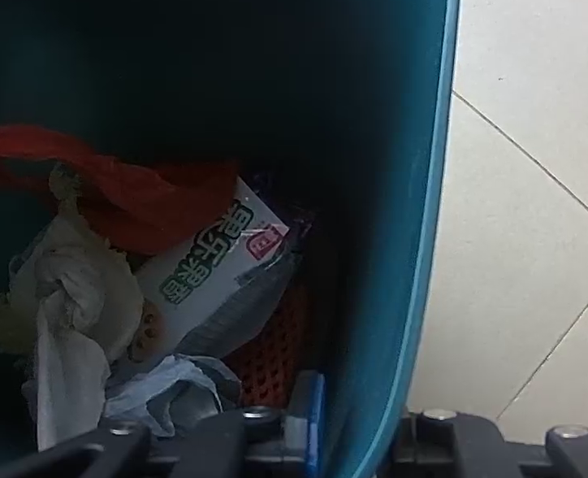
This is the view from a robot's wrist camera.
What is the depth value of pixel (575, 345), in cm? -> About 41.1cm from the camera.
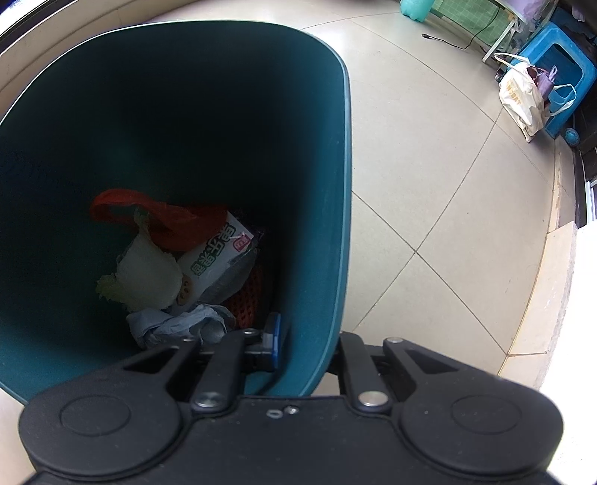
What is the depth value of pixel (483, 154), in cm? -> About 56.3cm from the camera.
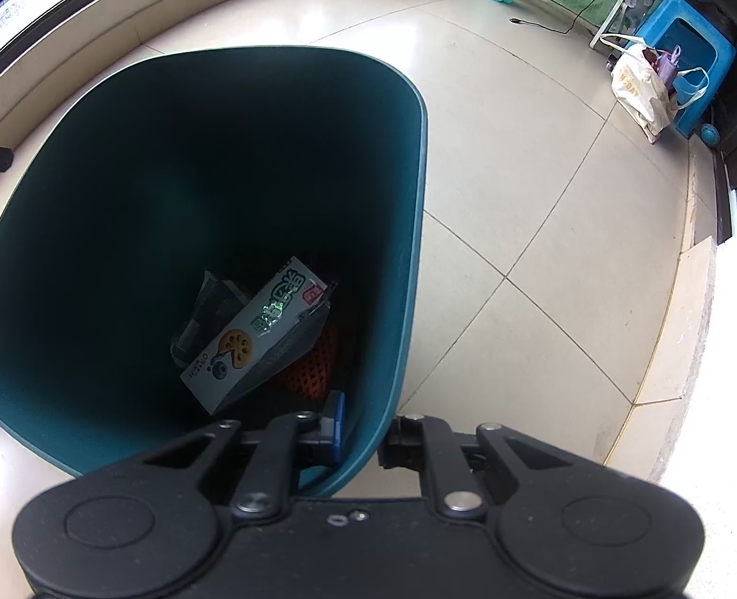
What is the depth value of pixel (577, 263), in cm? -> About 48.1cm from the camera.
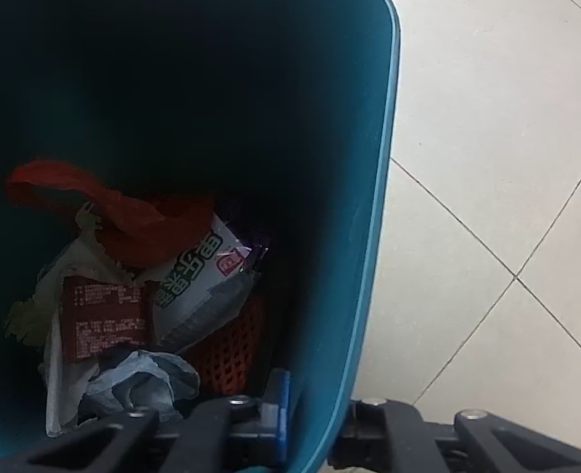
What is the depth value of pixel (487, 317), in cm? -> About 41.6cm from the camera.
